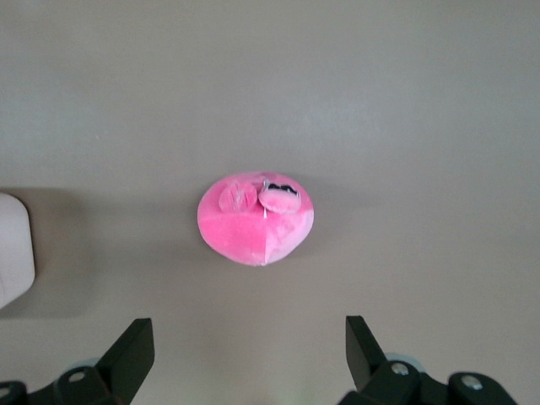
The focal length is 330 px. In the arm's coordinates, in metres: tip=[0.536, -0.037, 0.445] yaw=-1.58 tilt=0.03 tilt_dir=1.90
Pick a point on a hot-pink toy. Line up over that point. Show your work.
Hot-pink toy: at (256, 214)
Going straight down, the gripper lands at: (268, 213)
Gap right in the picture ≈ -0.020 m
Gap up in the picture ≈ 0.000 m
Picture right, in the arm's axes = (cos(yaw), sin(yaw)) = (cos(-1.58), sin(-1.58)) = (-0.009, -1.000)
Picture up, in the arm's axes = (-sin(yaw), cos(yaw)) = (1.000, -0.009)
Move = gap right × picture right + gap up × picture up = -0.020 × (-0.009, -1.000) + 0.000 × (1.000, -0.009) = (0.000, 0.020) m
New position = tip + move = (0.536, -0.037) + (0.000, 0.020) = (0.536, -0.017) m
Distance to move = √(0.000² + 0.020²) = 0.02000 m
Lined up before the move (within 0.02 m)? 0.02000 ≥ 0.02, so no
